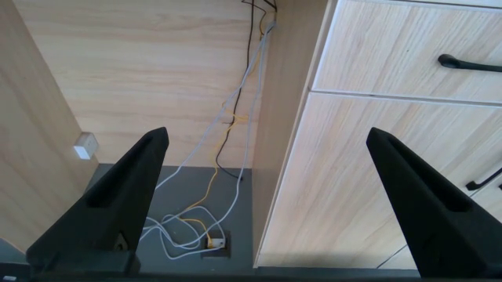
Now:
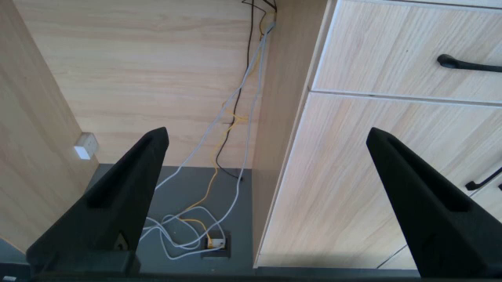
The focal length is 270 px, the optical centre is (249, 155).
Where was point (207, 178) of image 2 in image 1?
[207, 177]
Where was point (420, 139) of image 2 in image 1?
[421, 139]
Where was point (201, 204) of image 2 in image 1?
[201, 204]
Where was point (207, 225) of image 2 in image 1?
[207, 225]
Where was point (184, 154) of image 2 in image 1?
[184, 154]
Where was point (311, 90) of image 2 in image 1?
[312, 90]
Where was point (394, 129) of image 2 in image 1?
[394, 129]
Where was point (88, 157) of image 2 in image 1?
[88, 156]
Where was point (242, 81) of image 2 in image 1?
[242, 80]
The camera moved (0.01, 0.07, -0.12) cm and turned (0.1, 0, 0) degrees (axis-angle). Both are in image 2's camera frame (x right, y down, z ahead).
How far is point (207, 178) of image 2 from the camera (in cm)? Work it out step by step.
In image 1: (207, 177)
Lens distortion: small
Without the rotation = (207, 177) rotated by (-0.1, 0, 0) degrees = (207, 177)
Parallax in y = 177 − 178 = -1 px, too small to triangulate
Depth ≈ 125.3 cm
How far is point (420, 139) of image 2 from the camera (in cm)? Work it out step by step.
In image 1: (421, 139)
Lens distortion: small
Without the rotation = (421, 139) rotated by (-0.1, 0, 0) degrees = (421, 139)
Parallax in x = 421 − 420 = 1 px, too small to triangulate
Depth ≈ 45.0 cm
